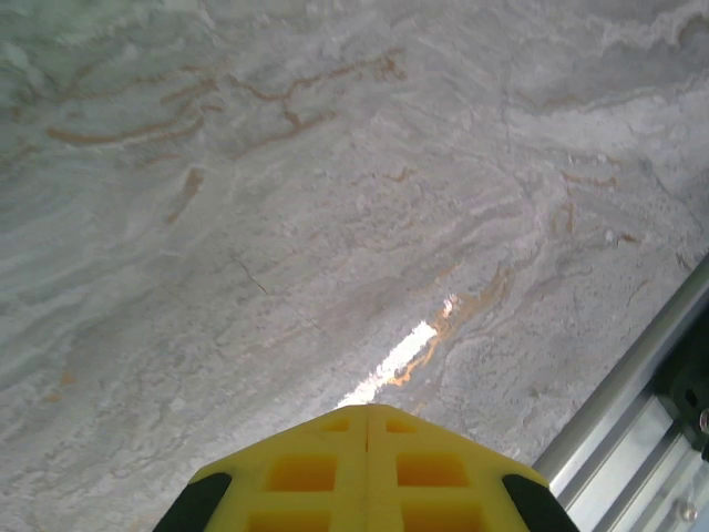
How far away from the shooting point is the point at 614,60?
23.1 centimetres

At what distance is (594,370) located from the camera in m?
0.222

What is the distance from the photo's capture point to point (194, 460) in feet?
0.537

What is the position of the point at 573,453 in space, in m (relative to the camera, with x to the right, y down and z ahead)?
(0.106, 0.093, 0.213)

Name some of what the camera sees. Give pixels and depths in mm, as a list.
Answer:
- bare marble table [332, 222]: 182 mm

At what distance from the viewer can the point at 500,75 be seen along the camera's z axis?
0.208 m

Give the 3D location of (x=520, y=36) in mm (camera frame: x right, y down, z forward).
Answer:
(79, -114, 213)

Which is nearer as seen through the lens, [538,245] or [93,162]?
[93,162]

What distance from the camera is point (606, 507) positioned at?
0.219 metres

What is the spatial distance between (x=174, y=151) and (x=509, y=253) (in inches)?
6.02

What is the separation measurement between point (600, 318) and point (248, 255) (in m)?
0.180

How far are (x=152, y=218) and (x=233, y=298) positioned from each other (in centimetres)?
4.2

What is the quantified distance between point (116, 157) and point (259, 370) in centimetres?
9.6

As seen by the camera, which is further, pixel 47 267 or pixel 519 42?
pixel 519 42

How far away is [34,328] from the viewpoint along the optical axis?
14.9cm

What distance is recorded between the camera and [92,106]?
156mm

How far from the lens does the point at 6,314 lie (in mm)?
147

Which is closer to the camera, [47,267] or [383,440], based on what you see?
[383,440]
